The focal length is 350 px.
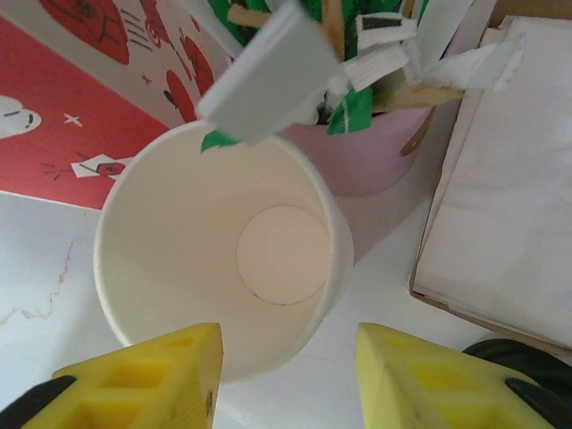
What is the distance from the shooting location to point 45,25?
12.3cm

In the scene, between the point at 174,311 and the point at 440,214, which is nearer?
the point at 174,311

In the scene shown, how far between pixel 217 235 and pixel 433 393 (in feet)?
0.51

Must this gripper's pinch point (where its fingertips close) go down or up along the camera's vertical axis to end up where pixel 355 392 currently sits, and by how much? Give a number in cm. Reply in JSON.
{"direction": "down", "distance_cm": 10.8}

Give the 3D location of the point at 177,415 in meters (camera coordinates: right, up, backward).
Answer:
(-0.018, -0.035, -0.060)

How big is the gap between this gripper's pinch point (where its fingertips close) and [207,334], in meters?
0.02

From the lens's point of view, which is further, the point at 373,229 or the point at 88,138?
the point at 373,229

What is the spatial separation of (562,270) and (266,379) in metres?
0.23

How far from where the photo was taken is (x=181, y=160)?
14.6 centimetres

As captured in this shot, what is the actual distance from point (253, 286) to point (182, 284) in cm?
5.4

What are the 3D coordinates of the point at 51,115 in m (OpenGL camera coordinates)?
(-0.105, 0.044, -0.157)

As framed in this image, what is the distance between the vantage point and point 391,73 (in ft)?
0.32

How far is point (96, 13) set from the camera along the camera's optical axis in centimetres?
15.5

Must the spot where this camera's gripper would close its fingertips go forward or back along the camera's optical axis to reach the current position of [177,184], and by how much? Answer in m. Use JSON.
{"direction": "forward", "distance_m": 0.064}

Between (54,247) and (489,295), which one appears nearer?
(489,295)

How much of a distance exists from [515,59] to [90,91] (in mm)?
154

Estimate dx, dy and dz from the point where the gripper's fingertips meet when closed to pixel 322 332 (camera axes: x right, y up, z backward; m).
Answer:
(0.030, -0.063, -0.196)

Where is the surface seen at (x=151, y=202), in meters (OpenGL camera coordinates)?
(-0.059, 0.005, -0.156)

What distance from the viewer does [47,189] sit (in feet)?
0.72

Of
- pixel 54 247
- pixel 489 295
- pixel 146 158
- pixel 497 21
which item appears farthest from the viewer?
pixel 54 247

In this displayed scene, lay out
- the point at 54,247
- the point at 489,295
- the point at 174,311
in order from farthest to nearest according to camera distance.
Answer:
the point at 54,247
the point at 489,295
the point at 174,311

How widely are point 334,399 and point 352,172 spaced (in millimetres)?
185

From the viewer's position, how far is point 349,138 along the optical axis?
15.8 centimetres

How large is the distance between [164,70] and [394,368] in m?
0.21

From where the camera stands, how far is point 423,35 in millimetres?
119

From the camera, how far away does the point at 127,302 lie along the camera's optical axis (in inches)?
5.94

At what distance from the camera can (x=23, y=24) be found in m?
0.11
